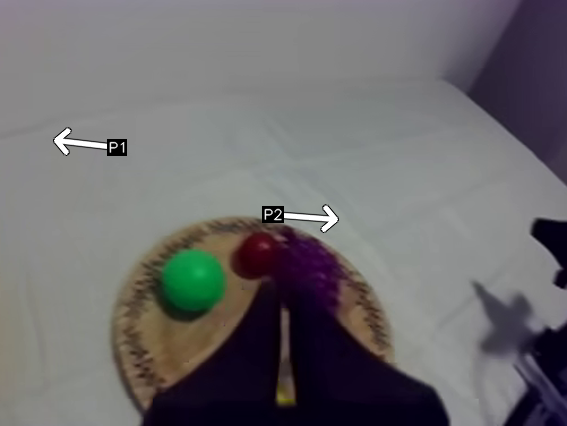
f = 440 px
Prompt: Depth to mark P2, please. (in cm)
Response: approx. 68.9 cm

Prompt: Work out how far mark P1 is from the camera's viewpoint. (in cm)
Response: approx. 61.5 cm

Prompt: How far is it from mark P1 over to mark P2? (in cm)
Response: approx. 46.2 cm

